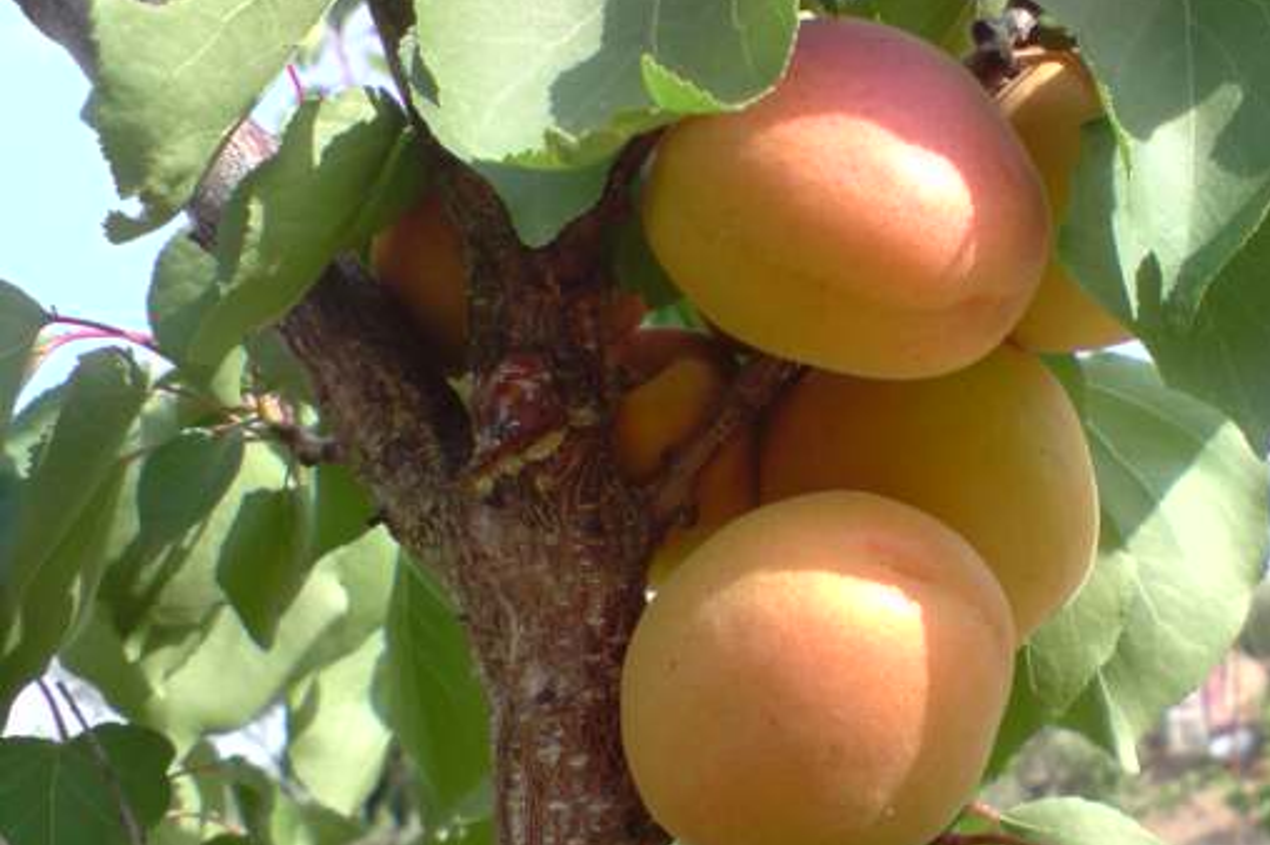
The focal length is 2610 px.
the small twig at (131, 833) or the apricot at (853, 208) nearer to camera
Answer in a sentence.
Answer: The apricot is nearer the lens.
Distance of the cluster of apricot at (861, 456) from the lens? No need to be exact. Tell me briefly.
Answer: Estimated at 34 centimetres.
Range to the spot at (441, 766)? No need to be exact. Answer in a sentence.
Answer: I'd say 48 centimetres.
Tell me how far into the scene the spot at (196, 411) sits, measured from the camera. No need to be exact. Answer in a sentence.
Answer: The spot at (196, 411) sits about 47 centimetres away.
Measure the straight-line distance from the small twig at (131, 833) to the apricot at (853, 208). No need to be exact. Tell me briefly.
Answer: Just about 16 centimetres.
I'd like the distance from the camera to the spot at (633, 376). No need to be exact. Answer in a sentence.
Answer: The depth is 36 centimetres.
